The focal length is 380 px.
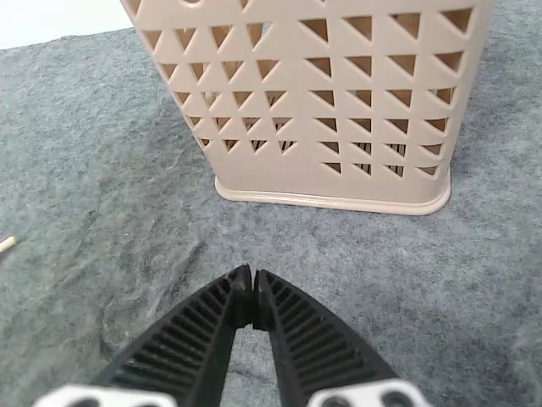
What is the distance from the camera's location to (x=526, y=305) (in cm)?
17.1

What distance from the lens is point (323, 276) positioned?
0.20 metres

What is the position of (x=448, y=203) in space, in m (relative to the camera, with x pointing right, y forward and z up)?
(0.092, 0.208, 0.000)

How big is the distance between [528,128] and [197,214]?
0.673 feet

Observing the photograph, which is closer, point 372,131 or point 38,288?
point 372,131

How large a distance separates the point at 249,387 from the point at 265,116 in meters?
0.12

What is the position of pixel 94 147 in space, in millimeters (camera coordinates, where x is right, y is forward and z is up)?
(-138, 285, 42)

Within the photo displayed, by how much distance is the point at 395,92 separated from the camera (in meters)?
0.15

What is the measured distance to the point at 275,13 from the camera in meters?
0.14

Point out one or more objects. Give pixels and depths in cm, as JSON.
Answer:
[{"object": "basket", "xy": [339, 102], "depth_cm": 16.1}]

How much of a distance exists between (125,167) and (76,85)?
0.418 feet

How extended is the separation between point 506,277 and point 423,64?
0.11 meters

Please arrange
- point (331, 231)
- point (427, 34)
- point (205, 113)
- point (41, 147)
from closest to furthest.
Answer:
1. point (427, 34)
2. point (205, 113)
3. point (331, 231)
4. point (41, 147)

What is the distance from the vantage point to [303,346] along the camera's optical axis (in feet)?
0.29

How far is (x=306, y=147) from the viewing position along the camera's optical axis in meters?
0.19

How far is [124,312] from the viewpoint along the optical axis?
0.672 feet

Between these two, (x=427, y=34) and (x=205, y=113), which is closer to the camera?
(x=427, y=34)

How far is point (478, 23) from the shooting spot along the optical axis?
0.13m
